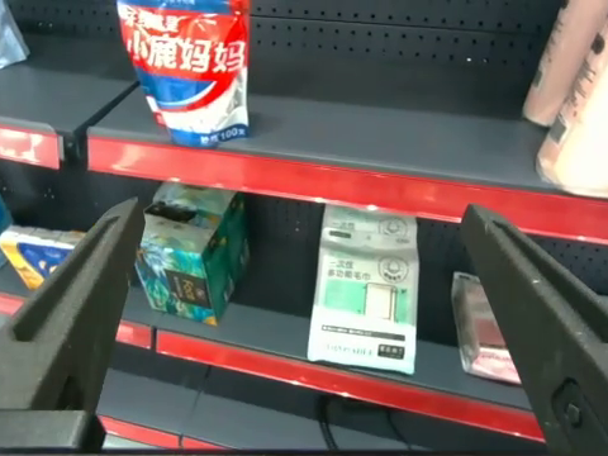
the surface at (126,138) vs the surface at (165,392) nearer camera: the surface at (126,138)
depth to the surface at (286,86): 0.554 meters
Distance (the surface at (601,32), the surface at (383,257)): 0.431 meters
